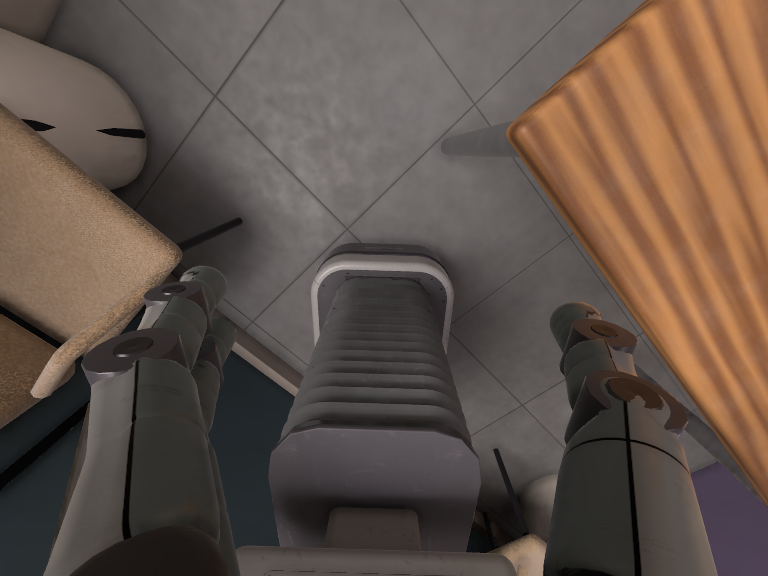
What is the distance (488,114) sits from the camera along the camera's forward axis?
1006 mm

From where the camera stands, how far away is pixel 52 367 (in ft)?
1.984

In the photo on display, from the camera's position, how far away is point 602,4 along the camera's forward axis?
2.919 ft

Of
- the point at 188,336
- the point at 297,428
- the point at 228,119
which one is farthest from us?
the point at 228,119

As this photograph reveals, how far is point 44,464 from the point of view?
68.6cm

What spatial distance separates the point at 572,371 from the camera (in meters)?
0.092

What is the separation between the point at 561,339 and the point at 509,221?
1.141 meters

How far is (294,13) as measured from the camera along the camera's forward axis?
90.7cm

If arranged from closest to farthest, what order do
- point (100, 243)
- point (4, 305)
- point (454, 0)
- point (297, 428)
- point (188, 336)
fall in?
point (188, 336), point (297, 428), point (100, 243), point (4, 305), point (454, 0)

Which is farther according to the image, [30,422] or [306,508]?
[30,422]

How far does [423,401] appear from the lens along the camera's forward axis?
0.490 meters

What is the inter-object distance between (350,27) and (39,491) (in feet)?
4.606

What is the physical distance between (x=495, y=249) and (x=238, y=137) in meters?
1.012

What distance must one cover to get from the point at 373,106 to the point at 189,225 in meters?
0.812

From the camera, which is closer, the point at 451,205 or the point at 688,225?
the point at 688,225

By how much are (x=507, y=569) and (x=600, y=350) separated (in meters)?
0.414

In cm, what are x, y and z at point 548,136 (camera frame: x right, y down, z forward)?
(18.0, -16.6, 33.5)

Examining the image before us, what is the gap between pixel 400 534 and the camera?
442mm

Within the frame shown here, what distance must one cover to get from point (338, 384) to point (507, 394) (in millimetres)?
1227

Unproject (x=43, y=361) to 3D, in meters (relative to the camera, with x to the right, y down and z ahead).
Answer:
(-0.822, 0.177, 0.737)

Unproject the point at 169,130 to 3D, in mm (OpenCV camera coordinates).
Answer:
(-729, -535, 1038)

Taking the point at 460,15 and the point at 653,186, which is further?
the point at 460,15

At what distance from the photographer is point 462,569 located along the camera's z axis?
35.4 cm
